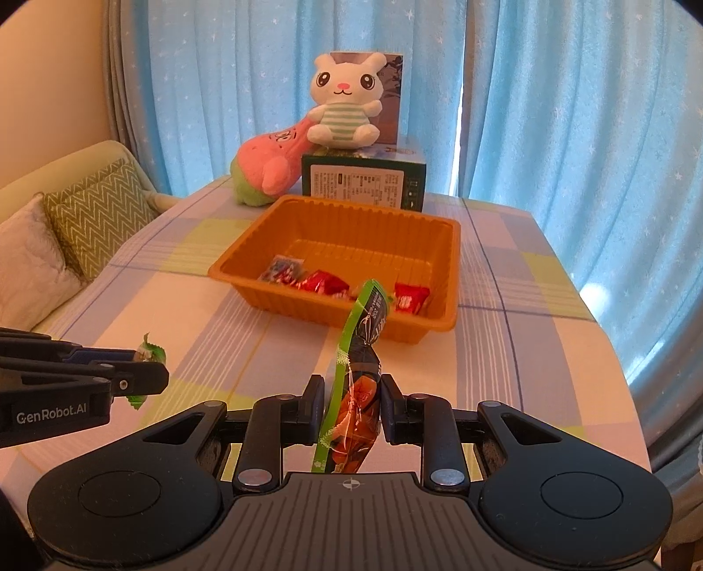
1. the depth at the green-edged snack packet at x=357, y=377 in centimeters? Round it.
12 centimetres.
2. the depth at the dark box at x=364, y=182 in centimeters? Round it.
52 centimetres.
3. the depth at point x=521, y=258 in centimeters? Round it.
52 centimetres.
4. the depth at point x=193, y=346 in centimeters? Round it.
35 centimetres.
